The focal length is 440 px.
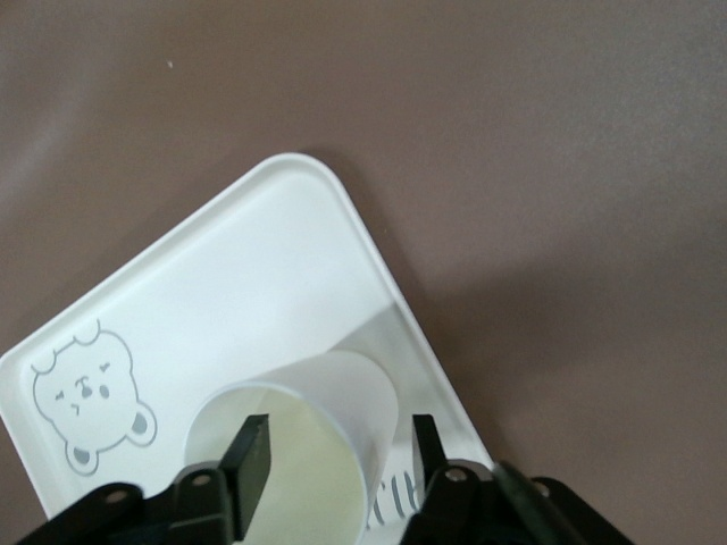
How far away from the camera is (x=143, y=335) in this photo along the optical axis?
0.28 meters

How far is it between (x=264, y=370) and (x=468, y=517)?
17.8 centimetres

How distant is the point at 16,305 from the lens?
32.5 cm

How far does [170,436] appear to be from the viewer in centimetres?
28.3

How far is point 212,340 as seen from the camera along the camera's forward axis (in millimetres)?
265

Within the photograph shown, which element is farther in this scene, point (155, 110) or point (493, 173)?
point (155, 110)

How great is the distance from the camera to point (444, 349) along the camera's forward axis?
22.2 cm

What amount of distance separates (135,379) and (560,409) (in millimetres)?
258

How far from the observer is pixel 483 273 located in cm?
21.2

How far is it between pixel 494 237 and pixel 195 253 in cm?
17.2

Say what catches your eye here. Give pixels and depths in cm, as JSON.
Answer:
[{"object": "tray", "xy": [227, 284], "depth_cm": 25.7}]

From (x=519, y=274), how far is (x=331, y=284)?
0.10 m

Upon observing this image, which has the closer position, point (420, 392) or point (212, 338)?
point (420, 392)

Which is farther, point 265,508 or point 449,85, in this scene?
point 449,85

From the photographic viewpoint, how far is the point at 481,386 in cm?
21.8

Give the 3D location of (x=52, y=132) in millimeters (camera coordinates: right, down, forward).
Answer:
(-212, -96, 295)

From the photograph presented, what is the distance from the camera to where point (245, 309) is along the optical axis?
10.02 inches

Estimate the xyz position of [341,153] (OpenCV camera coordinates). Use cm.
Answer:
(-1.3, -6.3, 23.0)
